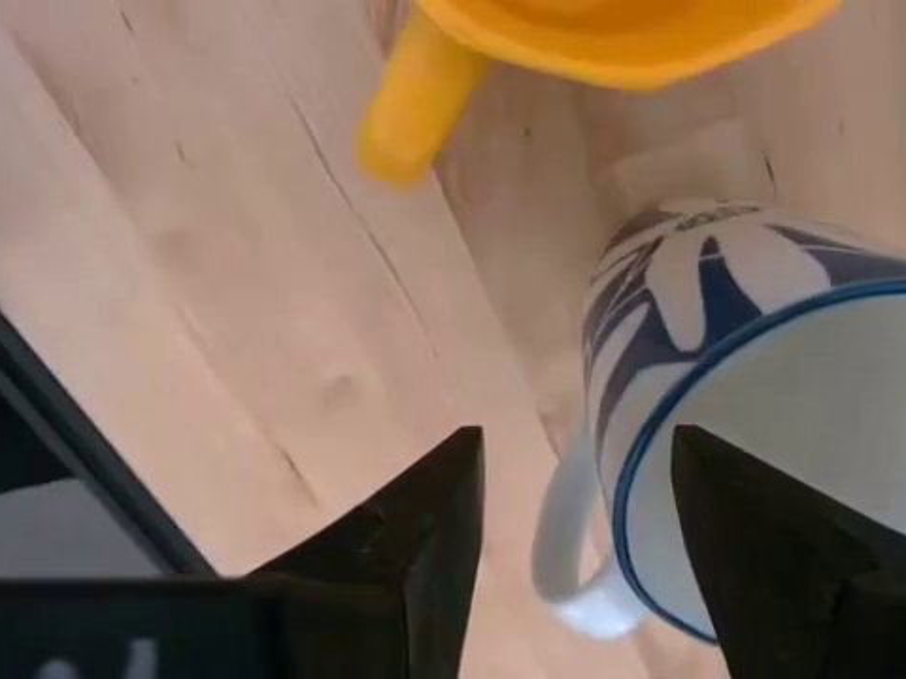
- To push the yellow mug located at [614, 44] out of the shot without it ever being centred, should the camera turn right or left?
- left
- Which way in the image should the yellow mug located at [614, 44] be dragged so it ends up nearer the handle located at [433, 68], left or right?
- left
